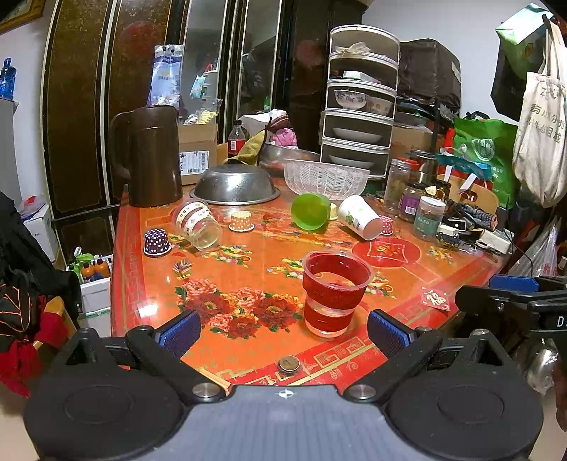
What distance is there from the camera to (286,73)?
1223 mm

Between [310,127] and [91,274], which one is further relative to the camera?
[310,127]

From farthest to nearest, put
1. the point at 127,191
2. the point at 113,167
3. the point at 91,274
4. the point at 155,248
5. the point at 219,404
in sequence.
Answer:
the point at 91,274, the point at 127,191, the point at 113,167, the point at 155,248, the point at 219,404

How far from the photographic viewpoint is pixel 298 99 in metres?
1.359

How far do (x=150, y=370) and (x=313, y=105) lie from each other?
5.506 ft

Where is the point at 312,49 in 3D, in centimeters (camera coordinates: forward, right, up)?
(121.3, 17.4, 118.9)

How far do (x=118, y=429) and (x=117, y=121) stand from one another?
2.163ft

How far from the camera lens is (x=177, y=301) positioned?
0.309 metres

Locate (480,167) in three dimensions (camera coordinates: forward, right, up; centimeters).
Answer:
(82.4, 81.2, 34.4)

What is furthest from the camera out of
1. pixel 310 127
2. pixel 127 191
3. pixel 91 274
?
pixel 310 127

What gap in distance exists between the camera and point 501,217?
55.0cm

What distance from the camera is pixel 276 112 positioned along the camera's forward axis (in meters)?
0.816

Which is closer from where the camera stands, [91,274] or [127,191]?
[127,191]

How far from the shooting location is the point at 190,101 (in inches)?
41.36

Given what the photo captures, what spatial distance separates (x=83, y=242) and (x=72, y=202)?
215 mm

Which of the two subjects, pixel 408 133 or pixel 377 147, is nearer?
pixel 377 147

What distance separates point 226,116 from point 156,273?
111.5 cm

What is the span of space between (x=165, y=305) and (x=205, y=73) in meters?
1.191

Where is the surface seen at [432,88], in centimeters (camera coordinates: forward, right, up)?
(88.4, 67.6, 73.4)

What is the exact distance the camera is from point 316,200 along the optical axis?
0.495m

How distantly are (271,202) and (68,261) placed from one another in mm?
1144

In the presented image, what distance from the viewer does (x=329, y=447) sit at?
41mm

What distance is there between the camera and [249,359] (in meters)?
0.244
